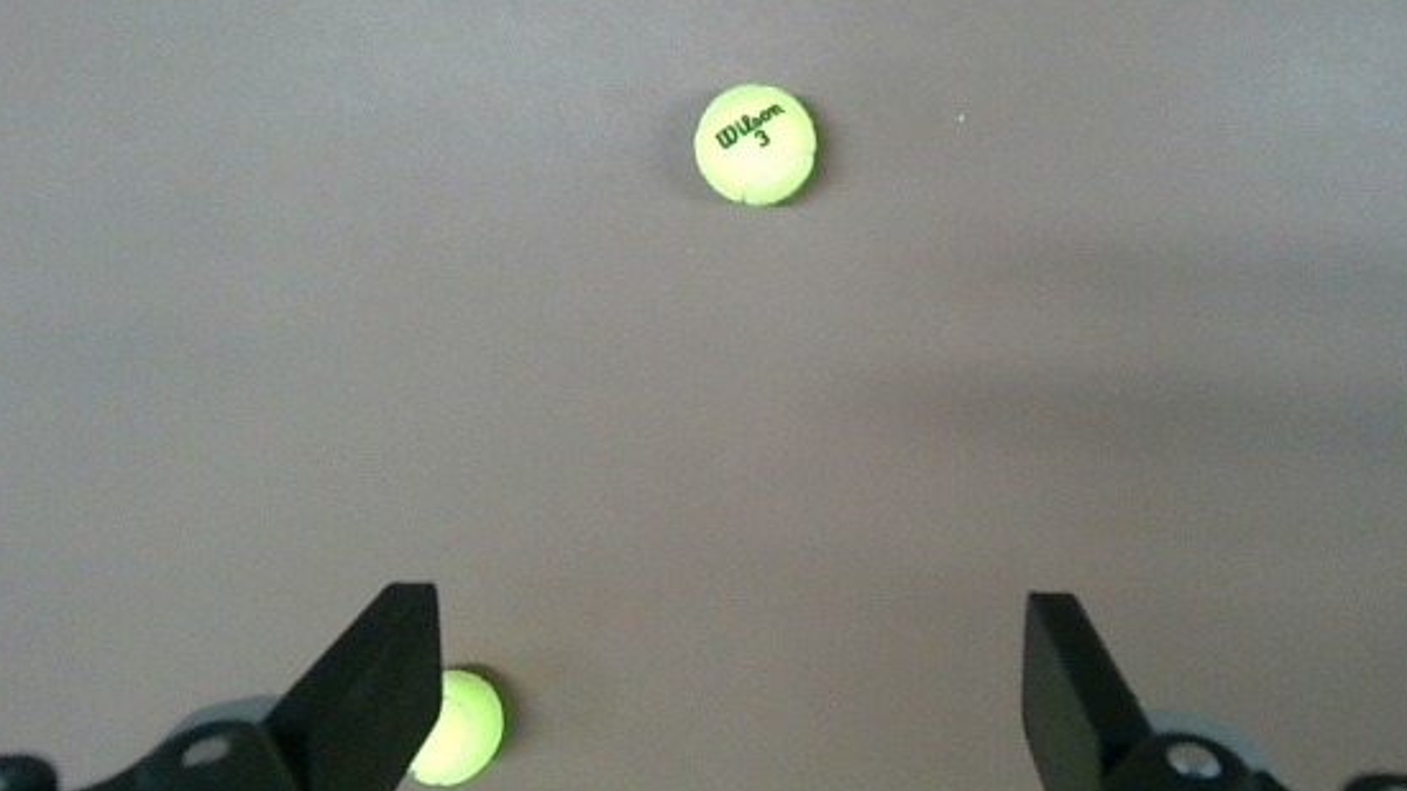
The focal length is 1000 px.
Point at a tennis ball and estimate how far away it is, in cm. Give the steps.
Position in the image: (755, 134)
Opposite edges: (694, 144), (814, 144)
Apparent size = 814 - 694 = 120 px
True size ≈ 6.7 cm
Distance = focal length · true size / apparent size = 1000 · 6.7 / 120 = 55.8 cm
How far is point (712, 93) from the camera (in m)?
0.60
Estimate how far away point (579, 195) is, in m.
0.61
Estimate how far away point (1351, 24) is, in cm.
58.0
